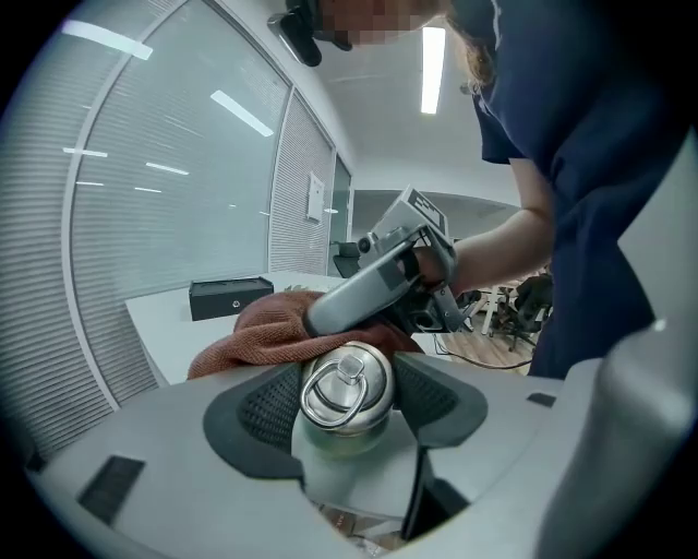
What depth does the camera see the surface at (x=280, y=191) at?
The surface at (x=280, y=191) sits about 114.8 centimetres away.
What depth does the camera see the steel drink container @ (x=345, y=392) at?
The steel drink container @ (x=345, y=392) sits about 7.1 centimetres away.
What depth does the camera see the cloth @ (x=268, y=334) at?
The cloth @ (x=268, y=334) sits about 7.7 centimetres away.
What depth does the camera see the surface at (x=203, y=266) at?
The surface at (x=203, y=266) sits about 67.2 centimetres away.
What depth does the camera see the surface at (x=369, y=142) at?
The surface at (x=369, y=142) sits about 261.8 centimetres away.
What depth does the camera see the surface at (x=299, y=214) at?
The surface at (x=299, y=214) sits about 143.5 centimetres away.
